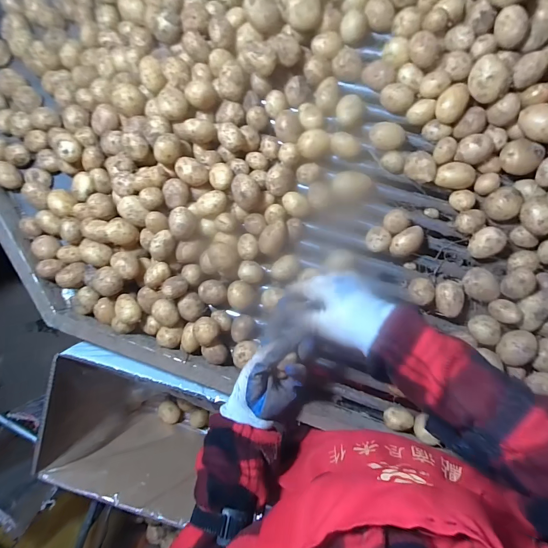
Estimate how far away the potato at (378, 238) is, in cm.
51.3
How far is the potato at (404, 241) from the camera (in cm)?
50.8
